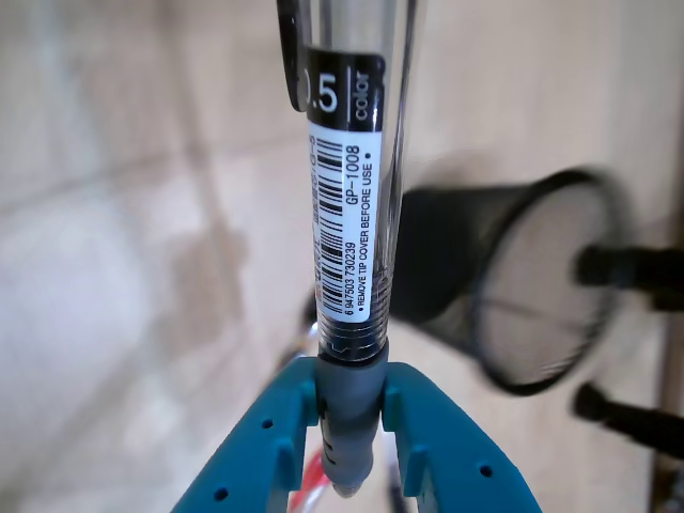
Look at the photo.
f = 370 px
From where this photo was taken, how far away is the point at (x=247, y=457)? Tell me briefly. The scene depth at the point at (x=247, y=457) is 91 millimetres.
Now find how far the point at (x=255, y=436) is from the point at (x=247, y=457). Use a full sentence. The actual distance between the point at (x=247, y=457) and the point at (x=255, y=436) is close to 7 millimetres.
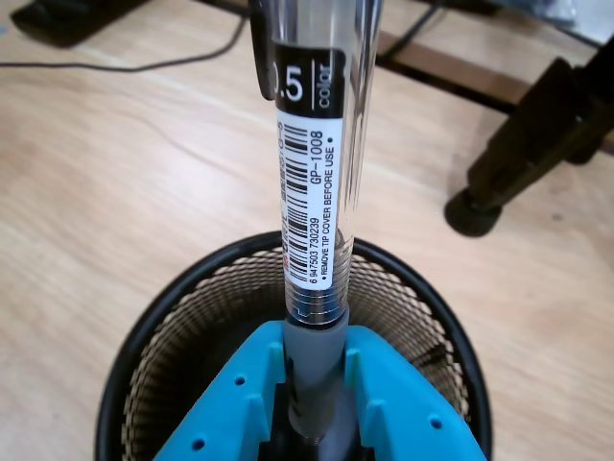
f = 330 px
From where this photo was taken, how far away is the point at (x=235, y=420)? Tell me briefly. The scene depth at the point at (x=235, y=420) is 88 millimetres.
Now find how far the point at (x=229, y=405) is from the point at (x=372, y=406). Use a full sentence. The actual distance between the point at (x=372, y=406) and the point at (x=229, y=405) is close to 40 millimetres.
